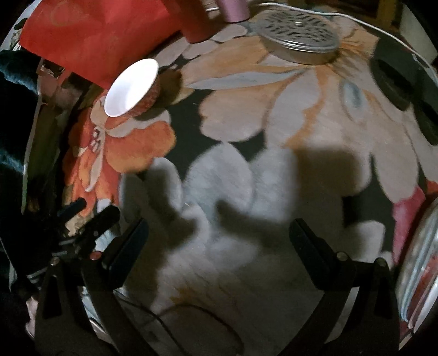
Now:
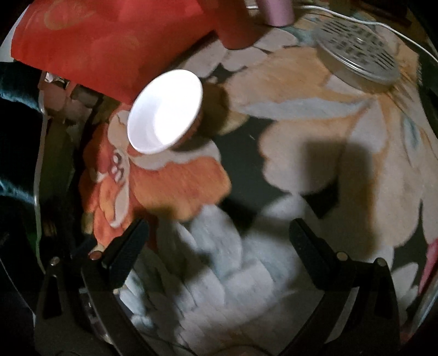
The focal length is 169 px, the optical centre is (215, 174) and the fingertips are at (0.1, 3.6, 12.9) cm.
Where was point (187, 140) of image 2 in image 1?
[147, 110]
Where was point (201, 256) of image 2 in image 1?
[150, 202]
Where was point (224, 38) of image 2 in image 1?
[186, 35]
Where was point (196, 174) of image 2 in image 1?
[152, 135]
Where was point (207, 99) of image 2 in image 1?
[167, 81]
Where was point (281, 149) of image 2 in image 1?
[216, 110]
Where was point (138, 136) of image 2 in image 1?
[112, 110]
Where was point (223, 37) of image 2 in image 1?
[186, 34]
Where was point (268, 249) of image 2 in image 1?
[202, 191]
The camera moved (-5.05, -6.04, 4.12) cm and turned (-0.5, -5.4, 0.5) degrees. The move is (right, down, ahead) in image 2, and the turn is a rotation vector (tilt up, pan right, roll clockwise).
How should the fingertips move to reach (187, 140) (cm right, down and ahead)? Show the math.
Same point in image 1: (147, 110)
Lens distortion: too large to triangulate
Depth ≈ 21.9 cm
Right of the camera ≈ -3.8 cm
Down from the camera ≈ -4.6 cm
Offset = (right, down, depth) − fingertips = (-3.8, -4.6, 21.9) − (0.1, 3.6, 12.9) = (-3.9, -8.2, 9.0) cm
Would closing now pinch that exact spot? no
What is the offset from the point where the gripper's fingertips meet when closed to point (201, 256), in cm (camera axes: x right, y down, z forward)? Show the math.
Same point in image 1: (150, 202)
Lens distortion: too large to triangulate
Depth ≈ 18.4 cm
Right of the camera ≈ -1.7 cm
Down from the camera ≈ 9.7 cm
Offset = (right, down, depth) − fingertips = (-1.7, 9.7, 18.4) − (0.1, 3.6, 12.9) = (-1.8, 6.1, 5.5) cm
Would closing now pinch that exact spot? no
